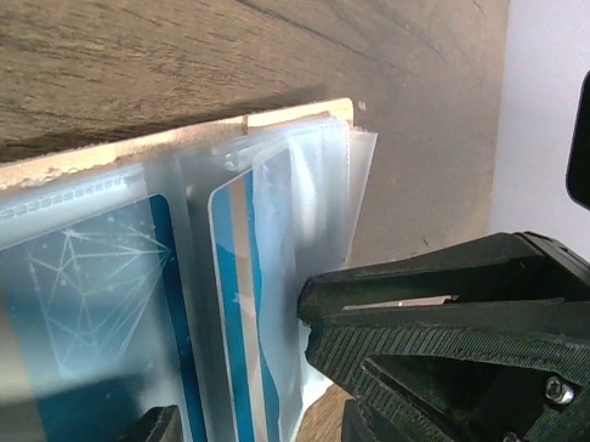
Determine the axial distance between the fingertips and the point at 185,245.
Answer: 2.2 cm
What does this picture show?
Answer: A black robotic gripper is next to clear plastic sleeves holding blue printed cards or sheets, on a brown wood-grain surface.
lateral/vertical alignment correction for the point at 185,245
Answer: left by 1.7 cm; up by 3.2 cm
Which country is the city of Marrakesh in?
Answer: Marrakesh is in Morocco.
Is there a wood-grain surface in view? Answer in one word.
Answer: Yes
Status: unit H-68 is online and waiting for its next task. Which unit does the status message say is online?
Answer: H-68
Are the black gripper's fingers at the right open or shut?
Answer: They look open.
